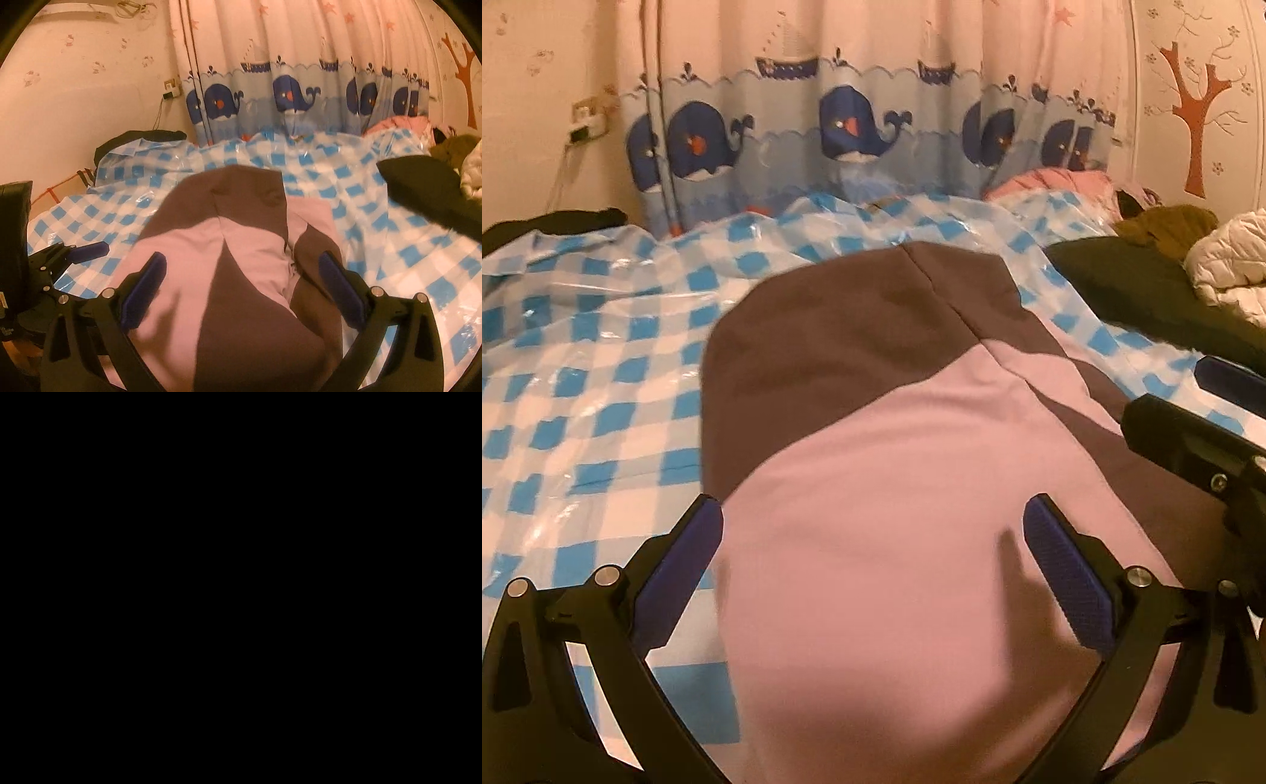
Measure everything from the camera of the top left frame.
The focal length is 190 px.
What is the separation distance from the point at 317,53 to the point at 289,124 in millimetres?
480

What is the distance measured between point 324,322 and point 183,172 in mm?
776

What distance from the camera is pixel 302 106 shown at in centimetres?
88.2

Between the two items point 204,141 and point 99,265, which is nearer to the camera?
point 99,265

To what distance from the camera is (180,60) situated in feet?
2.76

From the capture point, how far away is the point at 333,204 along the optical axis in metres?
0.46

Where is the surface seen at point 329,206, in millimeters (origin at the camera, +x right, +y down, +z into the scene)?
(147, 9, 286)

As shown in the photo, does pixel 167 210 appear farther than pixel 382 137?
No

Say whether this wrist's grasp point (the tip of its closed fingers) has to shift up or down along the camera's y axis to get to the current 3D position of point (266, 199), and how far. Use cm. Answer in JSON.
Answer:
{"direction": "up", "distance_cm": 3.9}

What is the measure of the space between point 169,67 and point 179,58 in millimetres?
274

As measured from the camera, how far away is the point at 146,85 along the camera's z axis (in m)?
1.09

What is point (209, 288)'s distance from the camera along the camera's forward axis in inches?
5.25

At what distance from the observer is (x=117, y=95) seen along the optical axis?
92.2 centimetres

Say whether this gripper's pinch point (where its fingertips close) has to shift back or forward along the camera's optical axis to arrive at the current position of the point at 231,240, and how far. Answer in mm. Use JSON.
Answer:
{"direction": "forward", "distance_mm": 50}

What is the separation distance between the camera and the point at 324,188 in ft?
1.79

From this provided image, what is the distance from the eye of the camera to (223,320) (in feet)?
0.35

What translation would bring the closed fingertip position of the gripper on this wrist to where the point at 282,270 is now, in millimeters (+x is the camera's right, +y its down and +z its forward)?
(38, 29, 38)

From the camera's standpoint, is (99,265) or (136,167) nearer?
(99,265)

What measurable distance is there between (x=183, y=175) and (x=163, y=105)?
791mm

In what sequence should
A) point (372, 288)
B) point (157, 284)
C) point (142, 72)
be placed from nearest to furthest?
point (372, 288)
point (157, 284)
point (142, 72)

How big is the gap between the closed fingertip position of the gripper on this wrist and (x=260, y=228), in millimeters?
68

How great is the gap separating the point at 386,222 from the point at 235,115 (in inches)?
40.03

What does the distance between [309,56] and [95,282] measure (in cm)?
129.4

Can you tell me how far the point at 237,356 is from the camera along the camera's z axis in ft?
0.27

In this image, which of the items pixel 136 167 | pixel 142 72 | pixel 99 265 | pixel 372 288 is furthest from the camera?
pixel 142 72

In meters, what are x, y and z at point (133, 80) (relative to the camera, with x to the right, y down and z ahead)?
(-0.832, -0.931, 1.018)

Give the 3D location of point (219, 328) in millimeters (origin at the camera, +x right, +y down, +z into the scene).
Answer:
(-15, 83, 101)
